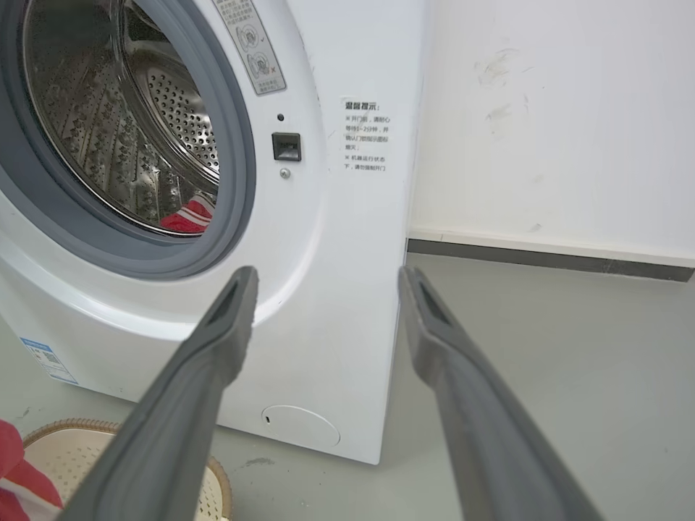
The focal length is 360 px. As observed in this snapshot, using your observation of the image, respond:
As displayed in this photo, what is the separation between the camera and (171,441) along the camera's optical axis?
0.195 ft

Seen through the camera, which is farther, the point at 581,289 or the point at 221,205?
the point at 581,289

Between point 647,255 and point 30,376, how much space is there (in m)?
1.373

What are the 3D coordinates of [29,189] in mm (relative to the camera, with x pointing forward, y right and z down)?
(383, -377, -85)

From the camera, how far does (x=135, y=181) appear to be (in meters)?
0.645

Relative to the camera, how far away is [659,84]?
661 millimetres

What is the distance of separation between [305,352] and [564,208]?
73.9cm

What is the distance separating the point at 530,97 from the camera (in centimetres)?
72.5

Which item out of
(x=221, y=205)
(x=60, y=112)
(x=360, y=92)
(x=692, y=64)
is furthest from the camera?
(x=692, y=64)

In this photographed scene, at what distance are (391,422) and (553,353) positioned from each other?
360 mm

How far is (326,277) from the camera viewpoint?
1.055 ft

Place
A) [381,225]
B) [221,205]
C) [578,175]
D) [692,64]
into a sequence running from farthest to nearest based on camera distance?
[578,175], [692,64], [221,205], [381,225]

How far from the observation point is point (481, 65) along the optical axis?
712 mm

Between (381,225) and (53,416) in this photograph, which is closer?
(381,225)

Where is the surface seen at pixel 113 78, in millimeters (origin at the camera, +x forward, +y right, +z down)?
(629, -446, -348)

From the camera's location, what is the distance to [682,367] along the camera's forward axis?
0.678 m

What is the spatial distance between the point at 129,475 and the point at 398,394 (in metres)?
0.628

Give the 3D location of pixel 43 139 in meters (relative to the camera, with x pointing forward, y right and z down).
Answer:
(0.415, -0.391, -0.156)

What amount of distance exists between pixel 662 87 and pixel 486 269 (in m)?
0.495

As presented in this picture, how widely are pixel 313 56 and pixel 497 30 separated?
627 mm

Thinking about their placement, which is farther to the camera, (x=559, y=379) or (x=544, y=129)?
(x=544, y=129)

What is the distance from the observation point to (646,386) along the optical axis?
2.121 ft

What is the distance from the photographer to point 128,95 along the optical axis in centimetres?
66.4
